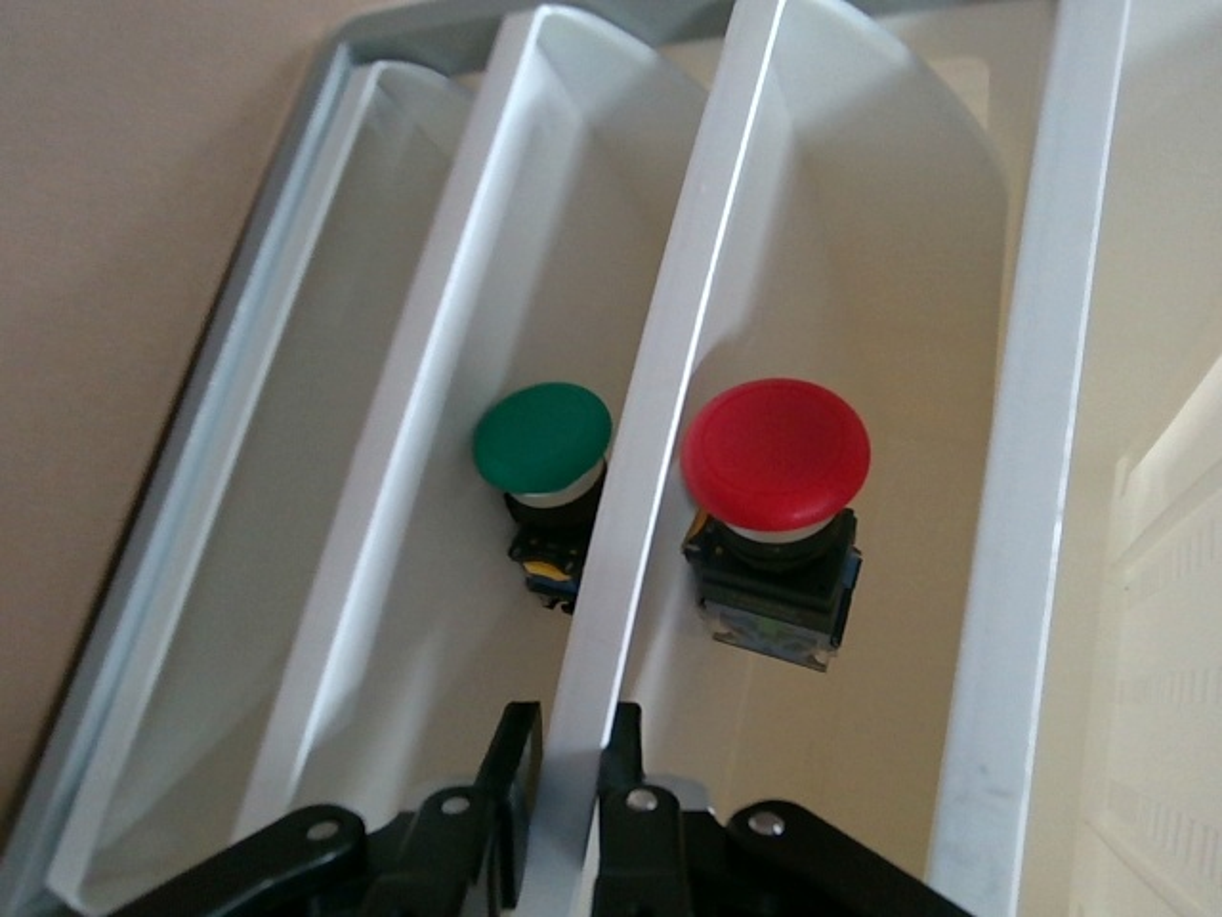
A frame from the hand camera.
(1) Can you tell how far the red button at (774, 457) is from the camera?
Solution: approximately 15.1 cm
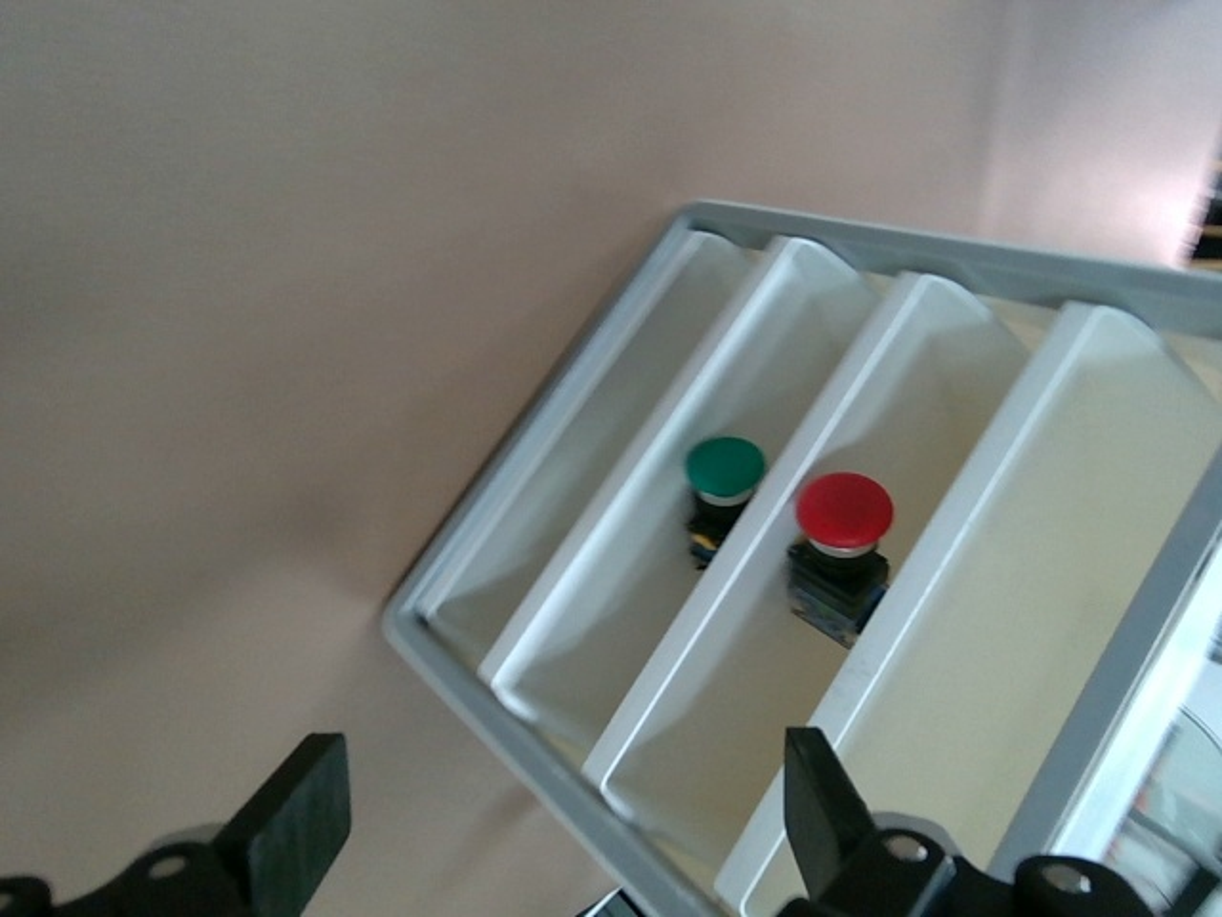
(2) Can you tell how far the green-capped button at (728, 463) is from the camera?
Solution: approximately 36.2 cm
